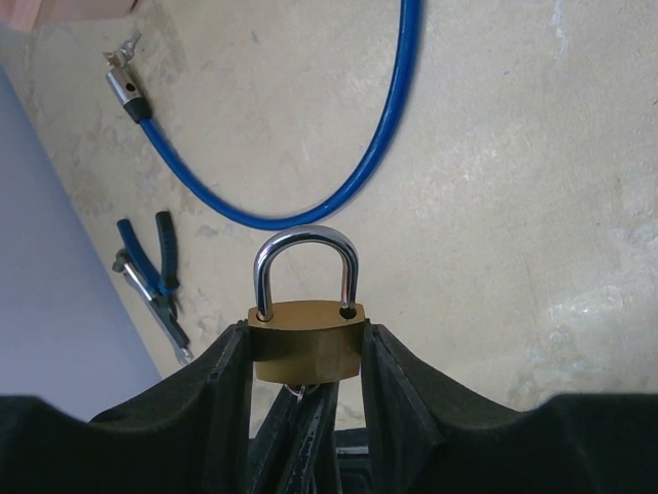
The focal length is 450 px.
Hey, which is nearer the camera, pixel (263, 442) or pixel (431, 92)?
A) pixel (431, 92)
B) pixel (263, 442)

B

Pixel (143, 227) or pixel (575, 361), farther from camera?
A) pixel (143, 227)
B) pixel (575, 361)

A

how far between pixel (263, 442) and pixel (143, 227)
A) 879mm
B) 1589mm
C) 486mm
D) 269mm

C

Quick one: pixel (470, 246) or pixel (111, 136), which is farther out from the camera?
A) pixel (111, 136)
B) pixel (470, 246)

A

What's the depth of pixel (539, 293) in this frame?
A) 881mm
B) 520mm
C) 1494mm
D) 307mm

D

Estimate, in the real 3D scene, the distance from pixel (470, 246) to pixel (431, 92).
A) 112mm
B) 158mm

A

